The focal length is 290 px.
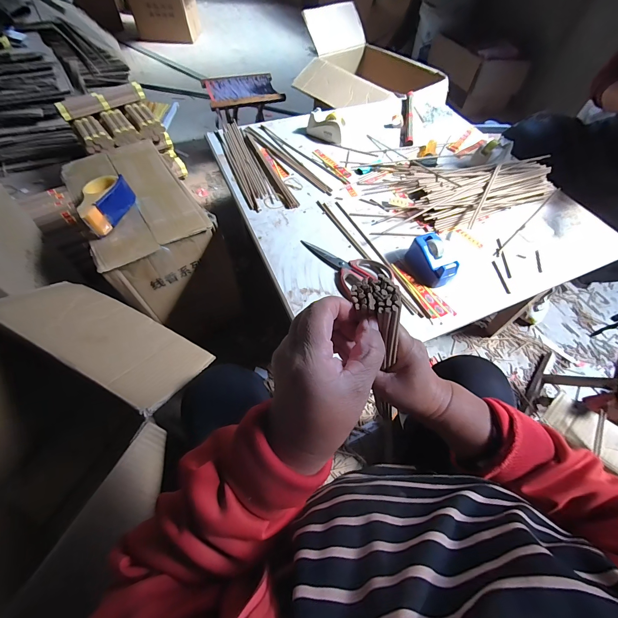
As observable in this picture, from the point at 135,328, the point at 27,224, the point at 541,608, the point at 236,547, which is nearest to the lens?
the point at 541,608

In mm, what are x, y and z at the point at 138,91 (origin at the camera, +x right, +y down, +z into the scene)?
(-684, -869, 1173)

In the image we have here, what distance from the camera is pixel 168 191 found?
0.741 meters

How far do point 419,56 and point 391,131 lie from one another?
5.158 ft

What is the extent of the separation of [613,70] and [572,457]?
3.799 ft

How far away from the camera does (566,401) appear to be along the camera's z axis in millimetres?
655

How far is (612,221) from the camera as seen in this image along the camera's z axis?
81.6cm

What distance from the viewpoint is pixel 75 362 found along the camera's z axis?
47.7 cm

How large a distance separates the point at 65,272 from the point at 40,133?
93.6cm

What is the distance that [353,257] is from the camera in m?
0.609

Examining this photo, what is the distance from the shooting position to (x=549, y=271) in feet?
1.958

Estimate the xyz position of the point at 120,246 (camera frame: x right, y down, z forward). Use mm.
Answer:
(-413, -136, 644)

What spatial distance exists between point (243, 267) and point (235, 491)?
38.28 inches

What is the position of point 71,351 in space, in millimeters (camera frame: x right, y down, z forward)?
(-401, 72, 494)

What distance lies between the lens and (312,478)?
0.199 meters

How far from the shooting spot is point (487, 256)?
2.048ft

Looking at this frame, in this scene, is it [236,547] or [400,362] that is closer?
[236,547]

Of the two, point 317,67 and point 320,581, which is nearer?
point 320,581

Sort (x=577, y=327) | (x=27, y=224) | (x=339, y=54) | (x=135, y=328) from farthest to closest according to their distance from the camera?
(x=339, y=54) > (x=577, y=327) > (x=27, y=224) > (x=135, y=328)

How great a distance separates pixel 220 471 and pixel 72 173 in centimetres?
88.8

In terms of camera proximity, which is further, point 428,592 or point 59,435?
point 59,435

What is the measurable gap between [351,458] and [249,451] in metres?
0.692

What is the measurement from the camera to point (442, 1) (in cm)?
170.6
